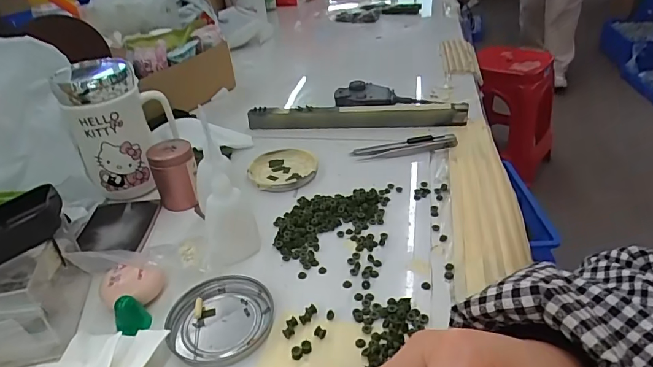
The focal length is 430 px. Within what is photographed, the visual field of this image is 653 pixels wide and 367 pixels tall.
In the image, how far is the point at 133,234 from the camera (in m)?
0.42

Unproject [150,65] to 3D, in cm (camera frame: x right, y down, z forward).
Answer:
(-24.9, -16.6, 60.3)

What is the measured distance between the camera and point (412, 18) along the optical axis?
1.13 meters

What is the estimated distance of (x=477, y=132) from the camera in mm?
552

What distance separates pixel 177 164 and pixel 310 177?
14.3cm

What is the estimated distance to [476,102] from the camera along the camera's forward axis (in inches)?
24.97

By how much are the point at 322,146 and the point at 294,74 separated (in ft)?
1.57

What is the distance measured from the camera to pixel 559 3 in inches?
93.44

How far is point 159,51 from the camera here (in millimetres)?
600

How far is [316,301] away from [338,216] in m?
0.11

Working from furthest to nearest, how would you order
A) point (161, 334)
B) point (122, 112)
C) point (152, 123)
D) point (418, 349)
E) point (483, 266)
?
point (152, 123), point (122, 112), point (483, 266), point (161, 334), point (418, 349)

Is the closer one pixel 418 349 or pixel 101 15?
pixel 418 349

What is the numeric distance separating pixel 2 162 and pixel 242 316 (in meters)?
0.31

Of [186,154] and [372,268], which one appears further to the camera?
[186,154]

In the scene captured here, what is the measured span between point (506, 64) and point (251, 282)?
1.73 meters

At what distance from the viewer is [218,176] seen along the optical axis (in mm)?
354

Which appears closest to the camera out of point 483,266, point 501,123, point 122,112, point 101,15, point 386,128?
point 483,266

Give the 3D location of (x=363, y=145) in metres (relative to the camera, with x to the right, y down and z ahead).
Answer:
(0.047, -0.049, 0.544)

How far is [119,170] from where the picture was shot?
45.2cm

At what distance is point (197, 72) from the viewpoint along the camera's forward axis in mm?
692

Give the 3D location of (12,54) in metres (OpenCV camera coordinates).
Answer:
(-0.308, -0.126, 0.421)

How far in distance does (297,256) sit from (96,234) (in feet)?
0.68

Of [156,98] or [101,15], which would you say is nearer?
[156,98]
